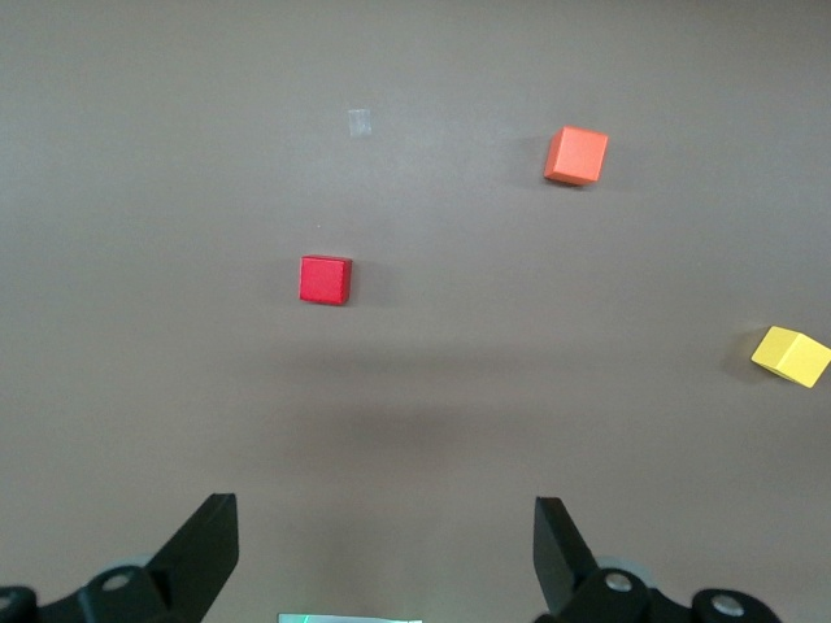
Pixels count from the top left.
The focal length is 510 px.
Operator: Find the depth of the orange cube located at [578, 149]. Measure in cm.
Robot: 53.5
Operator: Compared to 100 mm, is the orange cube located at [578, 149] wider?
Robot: No.
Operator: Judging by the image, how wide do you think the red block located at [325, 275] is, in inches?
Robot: 2.1
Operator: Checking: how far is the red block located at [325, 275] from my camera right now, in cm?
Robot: 55.8
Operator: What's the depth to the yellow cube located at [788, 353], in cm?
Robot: 57.4
